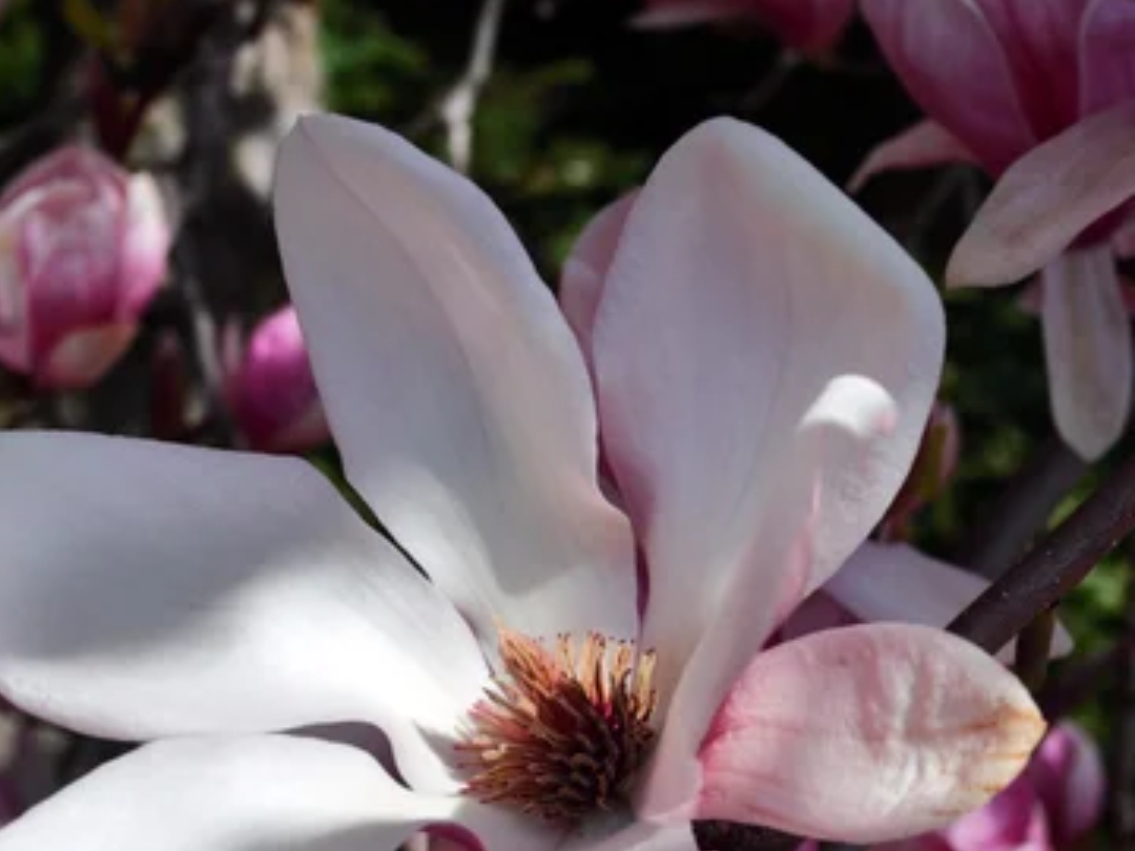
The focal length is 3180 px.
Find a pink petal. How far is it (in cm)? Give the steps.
Pixel: (755, 392)
Edges: (698, 739), (774, 140)
Span in the image = sqrt((774 - 698)^2 + (739 - 140)^2) = 604 px
Actual span ≈ 6.8 cm
Depth = focal length * actual span / span in the image = 3180 * 6.8 / 604 = 35.8 cm
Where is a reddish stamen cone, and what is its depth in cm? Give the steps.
Pixel: (562, 726)
Edges: (480, 798), (651, 654)
Span in the image = sqrt((651 - 480)^2 + (798 - 654)^2) = 224 px
Actual span ≈ 2.8 cm
Depth = focal length * actual span / span in the image = 3180 * 2.8 / 224 = 39.8 cm
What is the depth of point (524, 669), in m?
0.409
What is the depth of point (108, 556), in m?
0.377
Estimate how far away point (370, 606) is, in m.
0.406
